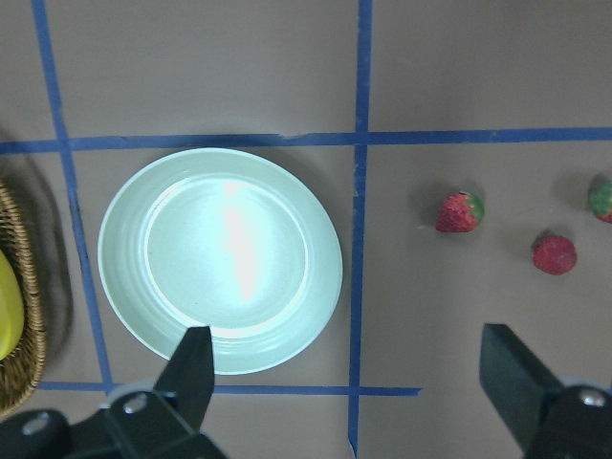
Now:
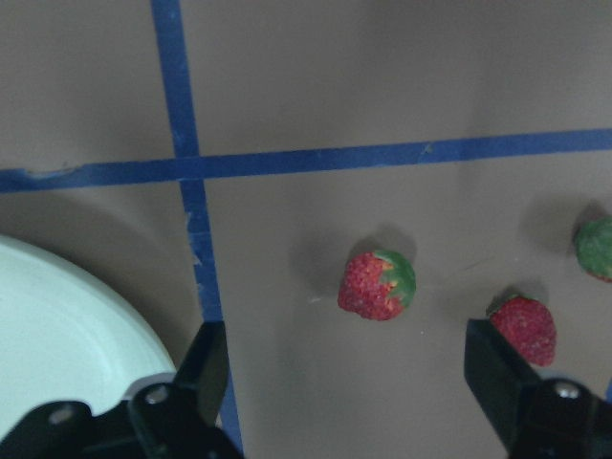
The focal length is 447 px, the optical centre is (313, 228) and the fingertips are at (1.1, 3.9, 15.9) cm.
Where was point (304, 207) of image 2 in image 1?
[420, 165]
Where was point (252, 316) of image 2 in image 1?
[381, 234]
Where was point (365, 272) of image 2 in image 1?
[455, 200]
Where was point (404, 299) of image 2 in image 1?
[477, 217]
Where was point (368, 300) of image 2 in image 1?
[456, 215]
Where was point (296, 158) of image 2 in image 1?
[419, 135]
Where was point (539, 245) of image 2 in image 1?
[566, 201]
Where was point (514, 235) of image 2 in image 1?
[549, 193]
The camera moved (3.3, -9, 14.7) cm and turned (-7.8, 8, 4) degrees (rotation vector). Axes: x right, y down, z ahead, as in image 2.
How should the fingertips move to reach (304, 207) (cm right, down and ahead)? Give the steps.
Same point in image 1: (420, 165)
Lens distortion: small
Corrected for the turn = (420, 165) rotated by (7.8, -8, -4) degrees = (351, 98)
Parallax in y = 98 - 207 = -109 px
Pixels from centre = 98 - 228 = -130 px
Depth = (focal length * move down - pixels from centre * move ahead) / parallax = (447 * (-9) - (-130) * 14.7) / (-109) = (-4023 - (-1911)) / (-109) = -2112 / (-109) = 19.4 cm
Right of the camera = (x - centre x) * depth / focal length = (304 - 313) * 19.4 / 447 = -0.4 cm
Down from the camera = (y - centre y) * depth / focal length = (207 - 228) * 19.4 / 447 = -0.9 cm
Offset = (right, down, depth) - fingertips = (-0.4, -0.9, 19.4) - (1.1, 3.9, 15.9) = (-1.5, -4.8, 3.5) cm
Between the fingers? no
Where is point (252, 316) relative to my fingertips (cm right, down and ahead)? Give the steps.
Same point in image 1: (381, 234)
Lens distortion: small
Corrected for the turn = (381, 234) rotated by (7.8, -8, -4) degrees = (316, 171)
Parallax in y = 171 - 316 = -145 px
Pixels from centre = 171 - 228 = -57 px
Depth = (focal length * move down - pixels from centre * move ahead) / parallax = (447 * (-9) - (-57) * 14.7) / (-145) = (-4023 - (-837.9)) / (-145) = -3185.1 / (-145) = 22.0 cm
Right of the camera = (x - centre x) * depth / focal length = (252 - 313) * 22.0 / 447 = -3.0 cm
Down from the camera = (y - centre y) * depth / focal length = (316 - 228) * 22.0 / 447 = 4.3 cm
Offset = (right, down, depth) - fingertips = (-3.0, 4.3, 22.0) - (1.1, 3.9, 15.9) = (-4.1, 0.4, 6.1) cm
Between the fingers? no
